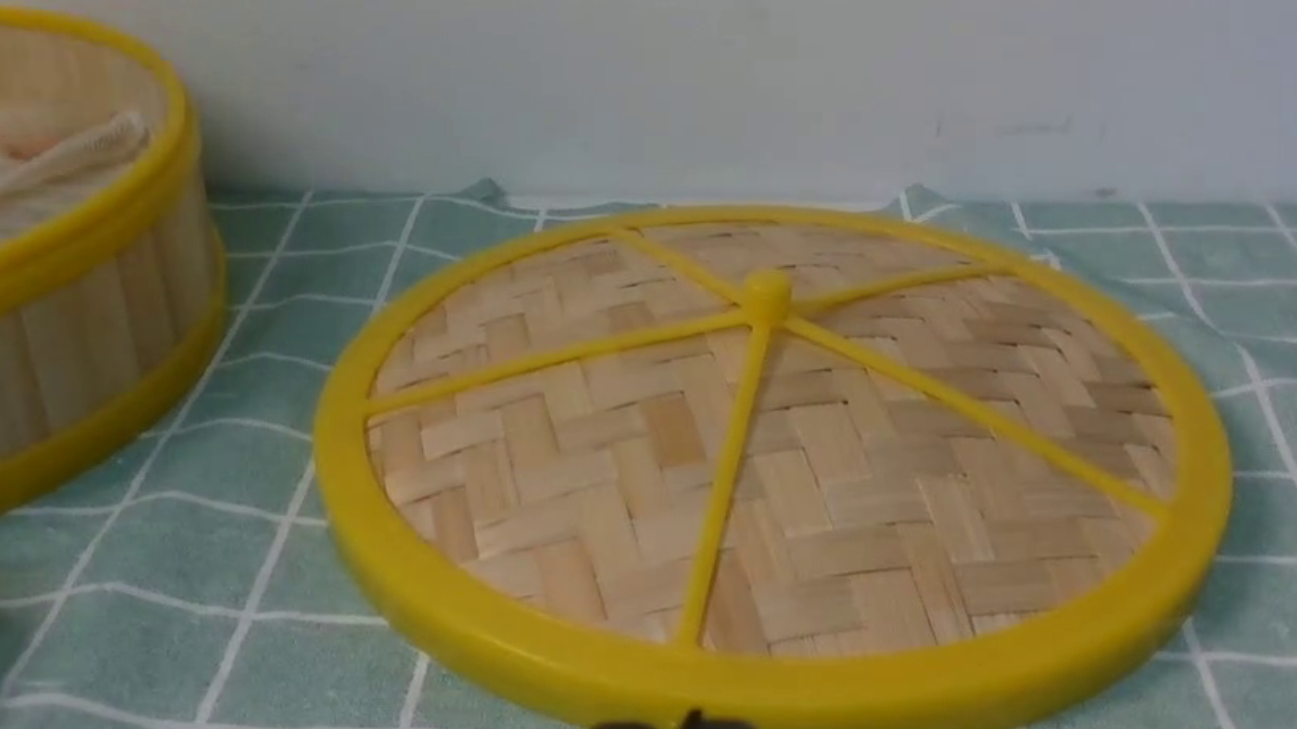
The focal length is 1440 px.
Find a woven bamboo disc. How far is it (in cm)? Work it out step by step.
Location: (788, 448)
Edges: (320, 416), (1218, 534)
Size in the image = √((1218 − 320)² + (534 − 416)²) = 906 px
Physical size ≈ 24.4 cm
Distance = focal length × physical size ÷ size in the image = 1440 × 24.4 ÷ 906 = 38.8 cm
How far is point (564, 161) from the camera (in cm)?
58.6
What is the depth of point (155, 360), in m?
0.45
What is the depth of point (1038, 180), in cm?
57.8
